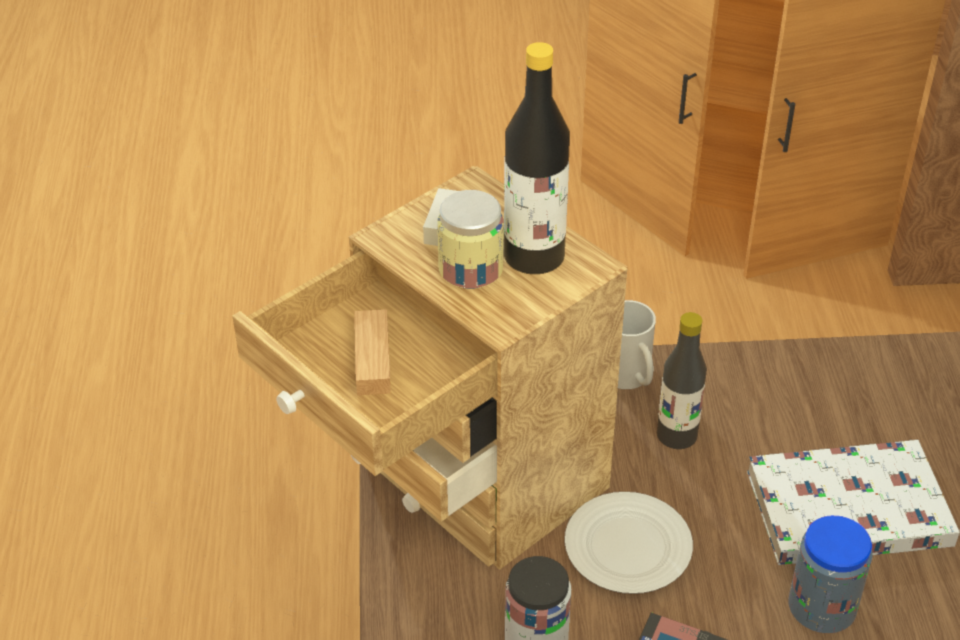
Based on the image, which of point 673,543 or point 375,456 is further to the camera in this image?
point 673,543

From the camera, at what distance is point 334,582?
9.555ft

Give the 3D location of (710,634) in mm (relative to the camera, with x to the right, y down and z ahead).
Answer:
(287, 391, 1917)

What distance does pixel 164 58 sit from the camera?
13.737 ft

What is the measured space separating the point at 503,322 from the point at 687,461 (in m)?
0.514

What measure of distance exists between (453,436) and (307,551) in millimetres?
1179

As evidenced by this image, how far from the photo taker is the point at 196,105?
402.8cm

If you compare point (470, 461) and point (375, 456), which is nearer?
point (375, 456)

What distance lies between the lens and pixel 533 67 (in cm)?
171.1

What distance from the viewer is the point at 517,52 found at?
420.1 centimetres

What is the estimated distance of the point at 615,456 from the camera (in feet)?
7.297

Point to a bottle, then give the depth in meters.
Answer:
[683,387], 2.145 meters

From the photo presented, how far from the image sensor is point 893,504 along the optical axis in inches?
83.38

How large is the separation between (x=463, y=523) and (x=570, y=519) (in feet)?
0.516

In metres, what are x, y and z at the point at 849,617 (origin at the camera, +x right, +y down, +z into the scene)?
(0.476, 0.383, 1.983)

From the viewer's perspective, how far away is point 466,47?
4.219 m

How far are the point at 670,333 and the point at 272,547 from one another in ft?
3.319

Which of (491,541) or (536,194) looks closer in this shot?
(536,194)
